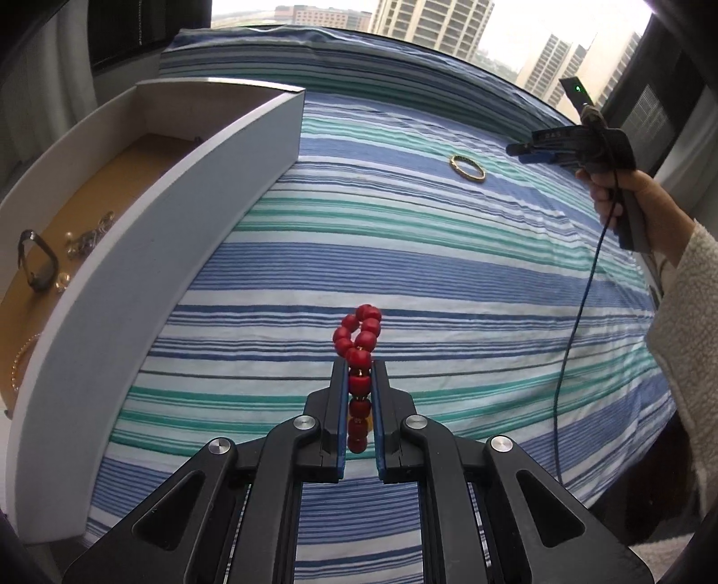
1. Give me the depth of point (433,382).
~22 centimeters
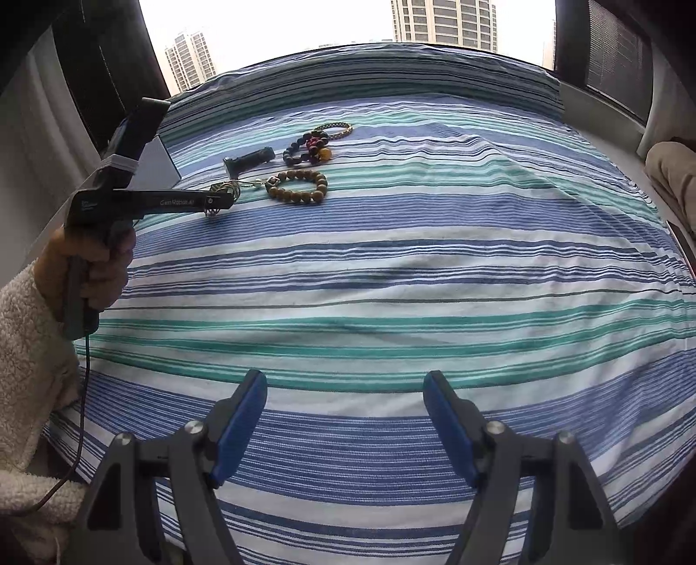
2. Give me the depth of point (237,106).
~50 centimeters
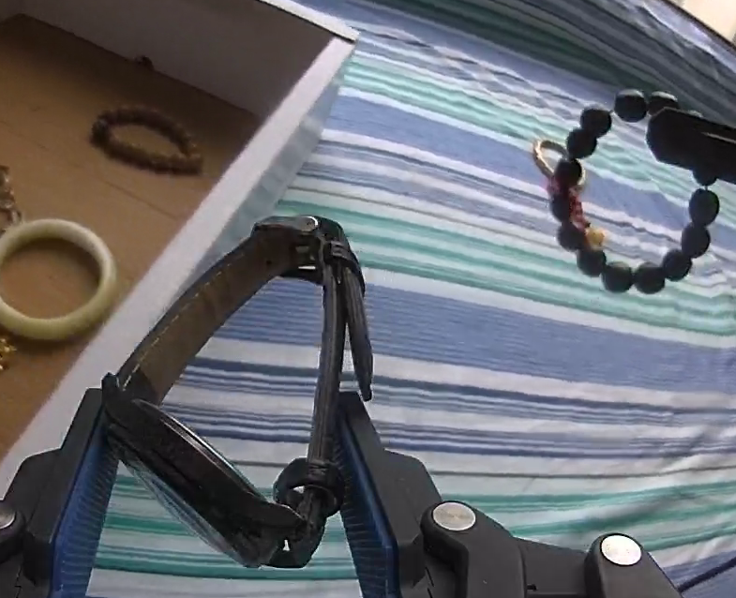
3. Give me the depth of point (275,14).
~36 centimeters
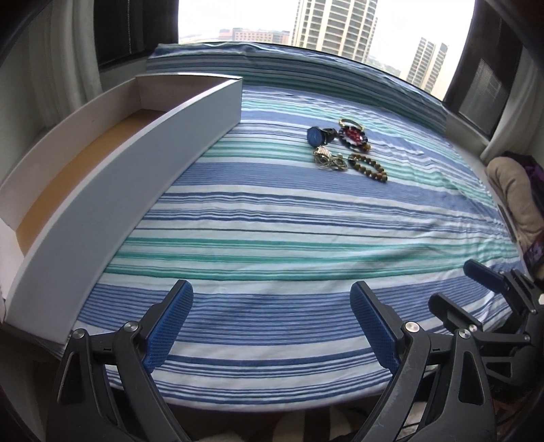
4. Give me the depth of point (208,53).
~48 centimeters
